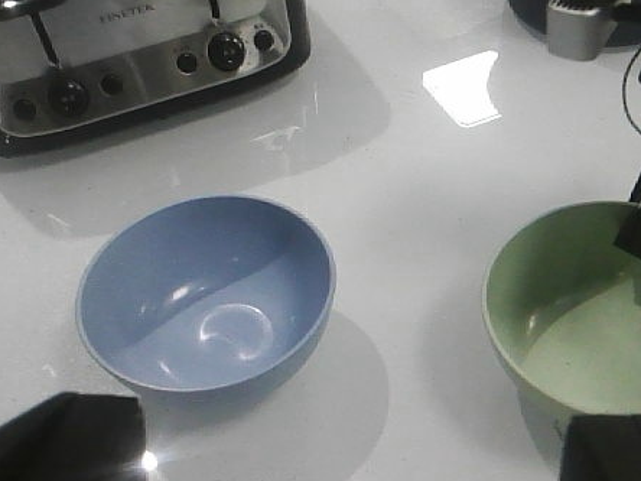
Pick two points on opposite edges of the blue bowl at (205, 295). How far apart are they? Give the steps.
Physical size ≈ 13.4 cm
Edge pixels: (77, 305), (334, 291)
Apparent size = √((334 − 77)² + (305 − 291)²) = 257 px
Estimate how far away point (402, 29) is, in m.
0.63
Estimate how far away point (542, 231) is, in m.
0.39
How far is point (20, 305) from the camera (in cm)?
44.3
